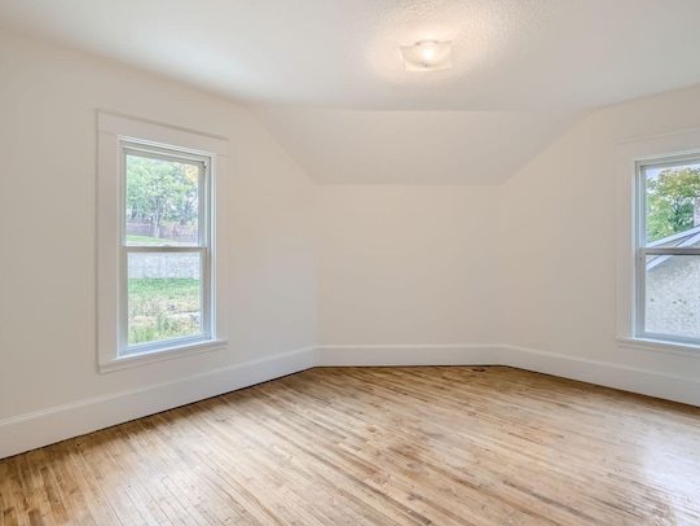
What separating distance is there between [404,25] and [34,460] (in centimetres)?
325

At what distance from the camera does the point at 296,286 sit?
409 centimetres

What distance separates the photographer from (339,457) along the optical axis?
2323mm

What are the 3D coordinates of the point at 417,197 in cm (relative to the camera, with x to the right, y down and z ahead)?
(74, -71, 429)

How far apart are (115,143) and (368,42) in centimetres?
184

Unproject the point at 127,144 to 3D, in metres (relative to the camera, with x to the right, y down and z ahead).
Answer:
(-1.61, -0.86, 2.87)

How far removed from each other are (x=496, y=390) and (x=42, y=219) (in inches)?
143

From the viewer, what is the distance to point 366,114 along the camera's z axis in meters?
3.56

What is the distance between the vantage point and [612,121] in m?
3.48

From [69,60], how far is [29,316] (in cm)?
164

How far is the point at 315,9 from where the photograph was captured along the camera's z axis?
6.75 ft

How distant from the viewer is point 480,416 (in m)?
2.91

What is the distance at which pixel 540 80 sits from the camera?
2.86 meters

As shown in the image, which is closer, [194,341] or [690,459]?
[690,459]

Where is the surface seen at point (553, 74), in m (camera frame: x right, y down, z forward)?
(1.43, -1.33, 2.76)

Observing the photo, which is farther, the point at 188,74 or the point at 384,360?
the point at 384,360

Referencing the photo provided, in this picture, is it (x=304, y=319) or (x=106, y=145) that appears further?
(x=304, y=319)

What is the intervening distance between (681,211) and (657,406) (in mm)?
1592

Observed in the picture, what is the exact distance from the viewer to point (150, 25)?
7.31 ft

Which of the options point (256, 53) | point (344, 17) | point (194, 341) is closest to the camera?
point (344, 17)

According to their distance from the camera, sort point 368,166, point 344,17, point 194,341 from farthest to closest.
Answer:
point 368,166 → point 194,341 → point 344,17

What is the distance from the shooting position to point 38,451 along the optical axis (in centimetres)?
240

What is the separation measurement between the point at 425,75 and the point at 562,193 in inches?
78.4
